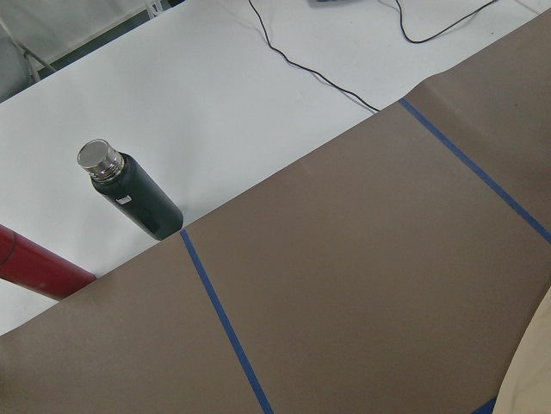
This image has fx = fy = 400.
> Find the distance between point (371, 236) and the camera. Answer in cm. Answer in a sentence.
Along the camera's viewing axis, point (371, 236) is 54.2 centimeters out.
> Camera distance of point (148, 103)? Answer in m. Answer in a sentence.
The estimated depth of point (148, 103) from the camera is 0.904 meters.
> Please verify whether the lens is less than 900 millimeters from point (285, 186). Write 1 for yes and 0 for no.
1
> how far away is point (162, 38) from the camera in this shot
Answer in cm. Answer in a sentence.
The camera is separated from point (162, 38) by 100.4 centimeters.
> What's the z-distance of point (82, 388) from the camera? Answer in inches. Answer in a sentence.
From where the picture was taken, point (82, 388) is about 20.8 inches away.
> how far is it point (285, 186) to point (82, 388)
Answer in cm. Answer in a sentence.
Point (285, 186) and point (82, 388) are 39.0 centimeters apart.
